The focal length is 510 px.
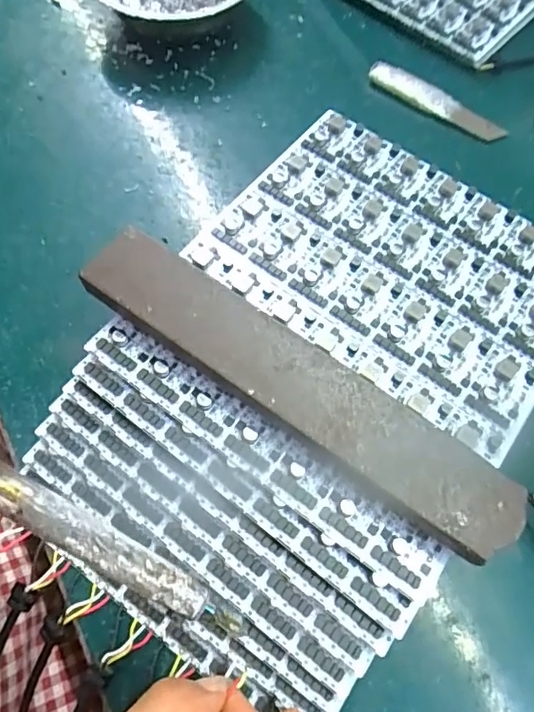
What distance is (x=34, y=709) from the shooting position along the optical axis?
0.888ft

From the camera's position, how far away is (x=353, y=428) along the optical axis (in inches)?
7.93

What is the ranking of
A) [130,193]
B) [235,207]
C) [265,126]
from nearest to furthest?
[235,207]
[130,193]
[265,126]

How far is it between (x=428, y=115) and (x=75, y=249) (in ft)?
0.840

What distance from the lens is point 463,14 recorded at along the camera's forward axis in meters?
0.386

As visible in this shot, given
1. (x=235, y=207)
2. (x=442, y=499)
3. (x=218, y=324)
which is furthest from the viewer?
(x=235, y=207)

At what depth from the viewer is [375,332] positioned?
9.50 inches

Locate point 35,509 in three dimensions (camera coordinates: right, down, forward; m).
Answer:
(-0.067, 0.044, 0.149)

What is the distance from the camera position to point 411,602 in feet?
0.658

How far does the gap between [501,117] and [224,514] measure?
1.105 ft

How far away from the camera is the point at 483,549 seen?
0.186 metres

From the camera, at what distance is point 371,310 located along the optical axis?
24.6cm

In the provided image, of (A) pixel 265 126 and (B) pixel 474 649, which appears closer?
(B) pixel 474 649

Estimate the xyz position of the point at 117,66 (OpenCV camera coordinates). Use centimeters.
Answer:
(-11.0, -21.3, 37.8)

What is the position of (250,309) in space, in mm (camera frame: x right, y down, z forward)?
(-7, -20, 220)

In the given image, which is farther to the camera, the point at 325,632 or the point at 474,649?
the point at 474,649

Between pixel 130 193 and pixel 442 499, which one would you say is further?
pixel 130 193

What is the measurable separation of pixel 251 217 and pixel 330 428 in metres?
0.123

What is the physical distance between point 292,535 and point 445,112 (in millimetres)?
308

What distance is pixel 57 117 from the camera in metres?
0.359

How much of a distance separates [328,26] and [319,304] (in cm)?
27.3

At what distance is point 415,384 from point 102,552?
0.147m

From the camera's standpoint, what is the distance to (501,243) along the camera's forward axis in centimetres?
26.8
